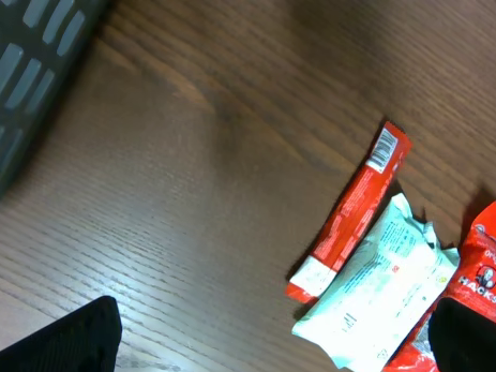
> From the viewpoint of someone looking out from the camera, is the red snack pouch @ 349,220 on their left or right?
Right
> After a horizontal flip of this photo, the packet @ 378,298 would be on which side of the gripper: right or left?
Left
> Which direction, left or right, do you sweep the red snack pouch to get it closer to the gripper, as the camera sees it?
Left
